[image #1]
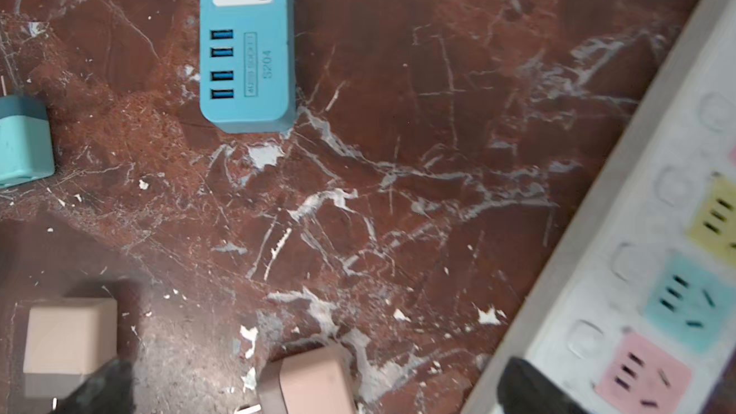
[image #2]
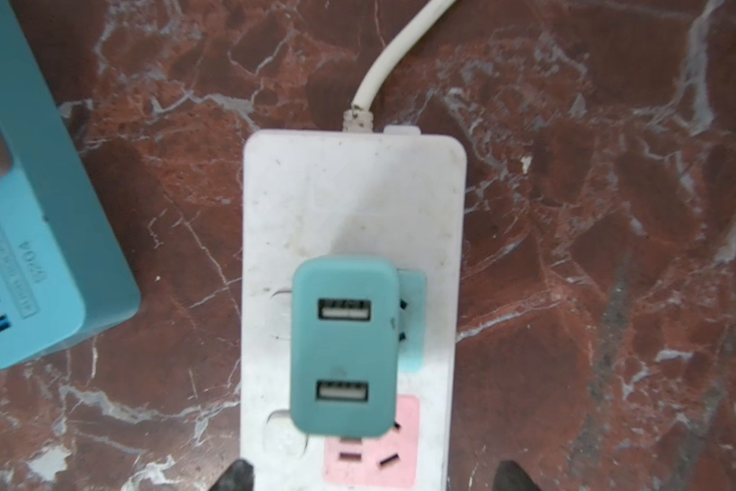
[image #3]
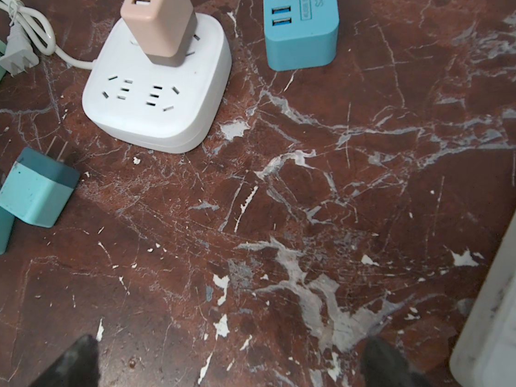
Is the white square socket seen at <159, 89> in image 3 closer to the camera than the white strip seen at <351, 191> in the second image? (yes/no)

No.

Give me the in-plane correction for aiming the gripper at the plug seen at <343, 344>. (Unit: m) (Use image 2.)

0.005 to the left, then 0.033 up

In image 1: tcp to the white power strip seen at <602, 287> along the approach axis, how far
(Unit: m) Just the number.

0.077

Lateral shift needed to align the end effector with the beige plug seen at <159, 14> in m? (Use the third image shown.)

0.036 to the left

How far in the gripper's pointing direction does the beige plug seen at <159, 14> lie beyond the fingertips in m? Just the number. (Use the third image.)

0.142

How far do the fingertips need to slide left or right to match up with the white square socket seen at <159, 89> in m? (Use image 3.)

0.043 to the left

